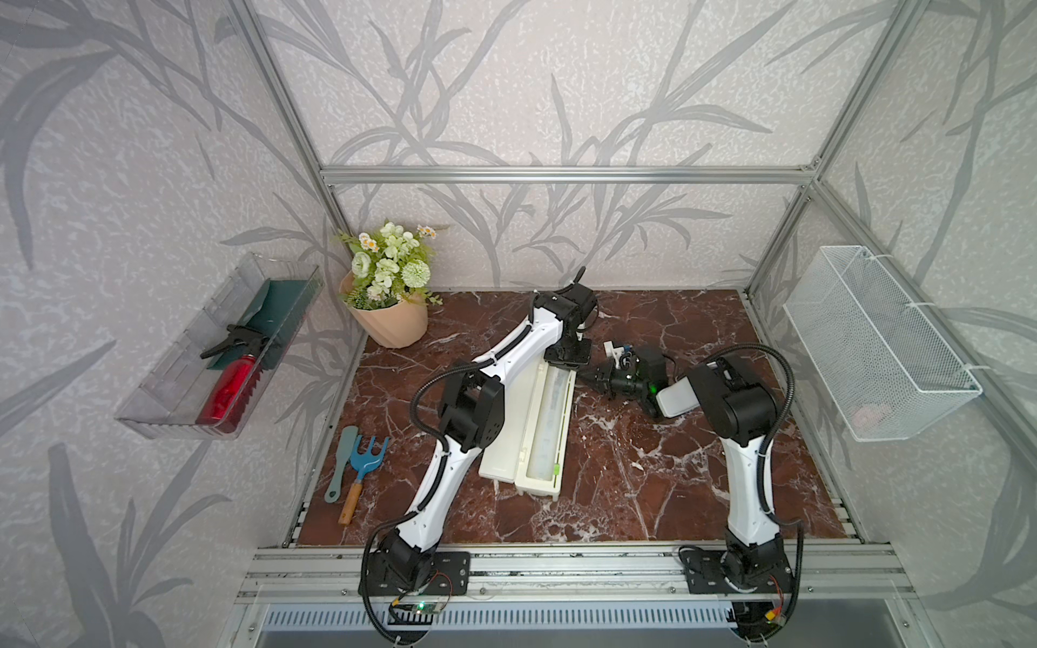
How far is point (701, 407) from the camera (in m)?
0.641
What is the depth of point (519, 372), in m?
0.652
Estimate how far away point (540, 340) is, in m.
0.682
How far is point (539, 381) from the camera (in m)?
0.938
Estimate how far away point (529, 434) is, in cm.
85.8
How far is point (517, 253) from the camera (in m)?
1.173
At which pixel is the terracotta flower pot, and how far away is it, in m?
(406, 321), 0.971 m
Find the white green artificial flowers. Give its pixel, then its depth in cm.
(405, 255), 88.7 cm
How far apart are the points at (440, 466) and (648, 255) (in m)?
0.851
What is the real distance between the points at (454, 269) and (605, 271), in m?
0.464
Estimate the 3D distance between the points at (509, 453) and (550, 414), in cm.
13.4
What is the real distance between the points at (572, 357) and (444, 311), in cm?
49.7
